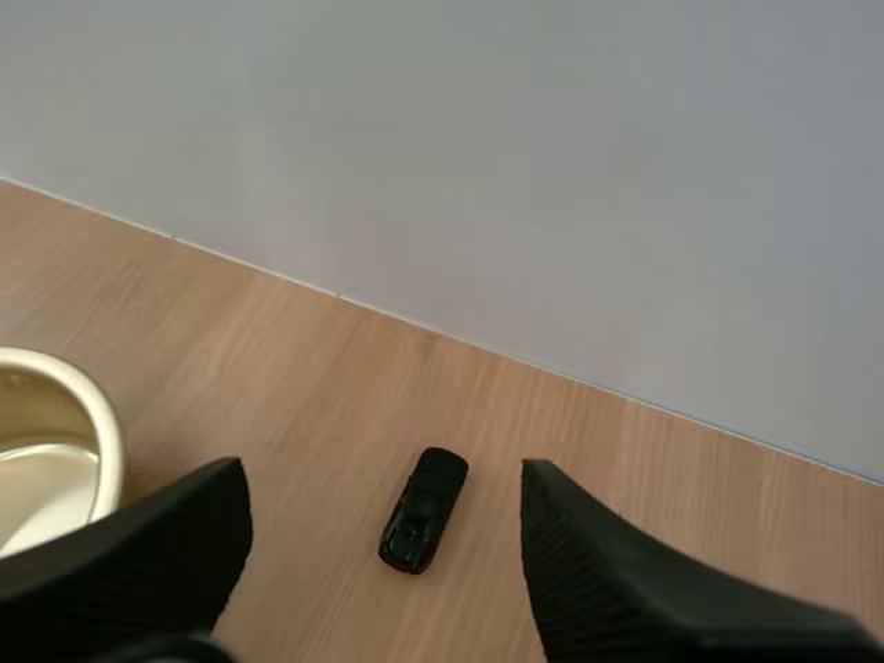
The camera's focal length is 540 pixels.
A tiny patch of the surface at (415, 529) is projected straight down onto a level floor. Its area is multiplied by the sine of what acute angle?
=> About 83 deg
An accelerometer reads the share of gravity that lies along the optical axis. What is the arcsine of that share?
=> About 54 deg
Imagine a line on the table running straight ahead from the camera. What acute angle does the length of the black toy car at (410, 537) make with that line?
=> About 22 deg
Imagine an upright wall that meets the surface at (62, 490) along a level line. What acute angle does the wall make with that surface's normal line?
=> About 5 deg
